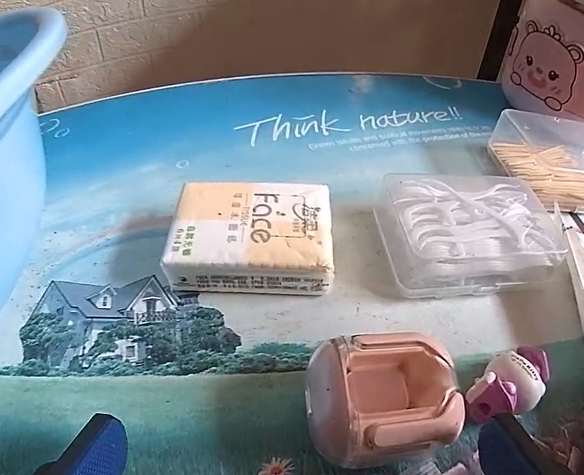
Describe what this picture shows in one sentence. A tabletop printed with a nature scene holds a pack of tissues, clear plastic boxes of small items, a pink container and a small pink-and-white figure.
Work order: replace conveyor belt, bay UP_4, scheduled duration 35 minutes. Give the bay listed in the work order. Bay UP_4
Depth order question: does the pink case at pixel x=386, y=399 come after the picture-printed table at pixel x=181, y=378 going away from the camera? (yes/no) No.
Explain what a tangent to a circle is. A tangent is a straight line that touches a circle at exactly one point.
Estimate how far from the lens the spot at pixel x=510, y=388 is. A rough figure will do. Around 12 centimetres.
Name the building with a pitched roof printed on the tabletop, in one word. House
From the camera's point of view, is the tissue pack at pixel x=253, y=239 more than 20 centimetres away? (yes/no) No.
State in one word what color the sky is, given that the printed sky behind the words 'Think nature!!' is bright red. Blue
